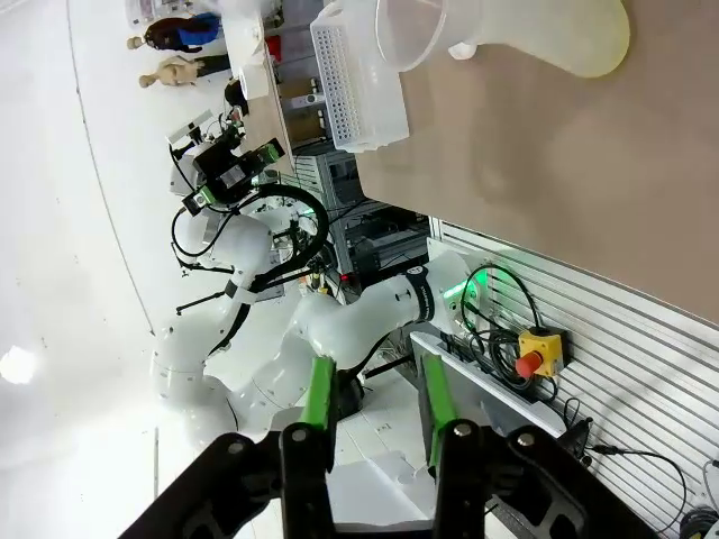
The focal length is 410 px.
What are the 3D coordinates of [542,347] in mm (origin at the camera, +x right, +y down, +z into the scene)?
(323, 131, 669)

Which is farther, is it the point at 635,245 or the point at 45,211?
the point at 45,211

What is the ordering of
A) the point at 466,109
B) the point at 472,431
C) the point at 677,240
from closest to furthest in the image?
1. the point at 472,431
2. the point at 677,240
3. the point at 466,109

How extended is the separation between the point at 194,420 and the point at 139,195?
4.41 metres

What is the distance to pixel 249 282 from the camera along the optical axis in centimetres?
72.4

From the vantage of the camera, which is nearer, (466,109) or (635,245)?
(635,245)

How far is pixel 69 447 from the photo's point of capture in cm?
299.9

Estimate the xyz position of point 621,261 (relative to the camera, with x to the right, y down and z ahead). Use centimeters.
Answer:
(28.1, -1.4, 37.6)

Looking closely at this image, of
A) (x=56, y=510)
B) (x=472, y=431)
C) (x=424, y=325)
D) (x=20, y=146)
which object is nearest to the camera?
(x=472, y=431)

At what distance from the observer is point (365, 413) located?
3025 mm

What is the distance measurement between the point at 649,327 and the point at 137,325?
203.14 inches

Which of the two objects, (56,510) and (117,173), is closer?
(56,510)

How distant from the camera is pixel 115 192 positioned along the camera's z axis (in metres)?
4.13

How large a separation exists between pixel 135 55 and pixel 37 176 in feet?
6.15

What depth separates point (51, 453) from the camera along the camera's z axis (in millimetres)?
2942

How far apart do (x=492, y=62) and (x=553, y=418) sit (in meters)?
0.67

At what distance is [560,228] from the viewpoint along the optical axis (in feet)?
1.48

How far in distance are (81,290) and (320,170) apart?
4.01 meters

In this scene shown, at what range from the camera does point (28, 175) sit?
356.9 cm

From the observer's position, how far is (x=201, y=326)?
0.71 m

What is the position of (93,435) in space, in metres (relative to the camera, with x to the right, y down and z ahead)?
(-2.646, 1.595, 3.174)

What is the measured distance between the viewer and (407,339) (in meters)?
3.19

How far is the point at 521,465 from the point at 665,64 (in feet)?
1.18
